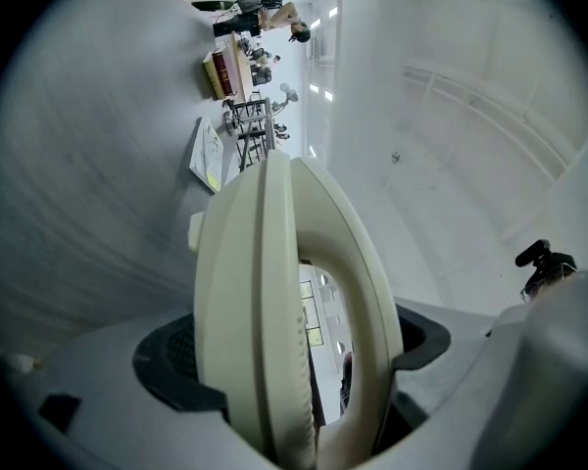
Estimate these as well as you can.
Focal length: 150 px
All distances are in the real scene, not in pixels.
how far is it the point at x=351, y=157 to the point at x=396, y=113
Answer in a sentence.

The estimated distance from the point at x=396, y=113 to the point at x=351, y=157 is 1.38 metres.

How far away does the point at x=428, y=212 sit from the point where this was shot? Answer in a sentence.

The camera sees the point at x=428, y=212 at a depth of 2.19 metres.

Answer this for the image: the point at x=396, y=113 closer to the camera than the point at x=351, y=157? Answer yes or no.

Yes.

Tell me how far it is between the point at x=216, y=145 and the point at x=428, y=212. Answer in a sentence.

The vector from the point at x=216, y=145 to the point at x=428, y=212 has a length of 3.33 metres.

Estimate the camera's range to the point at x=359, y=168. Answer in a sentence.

The camera is separated from the point at x=359, y=168 by 3.34 metres.

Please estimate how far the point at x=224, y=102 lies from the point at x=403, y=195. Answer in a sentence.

The actual distance between the point at x=224, y=102 and the point at x=403, y=195 is close to 3.46 metres.

